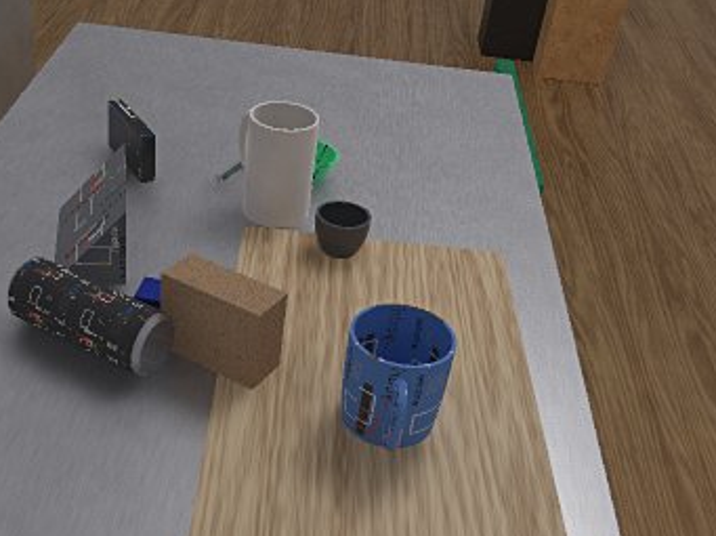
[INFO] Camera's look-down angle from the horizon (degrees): 32 deg
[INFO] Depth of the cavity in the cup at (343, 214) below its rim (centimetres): 3.1 cm
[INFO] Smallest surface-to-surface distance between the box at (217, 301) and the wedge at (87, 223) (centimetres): 8.0 cm
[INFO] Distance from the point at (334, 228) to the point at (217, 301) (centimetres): 20.6 cm
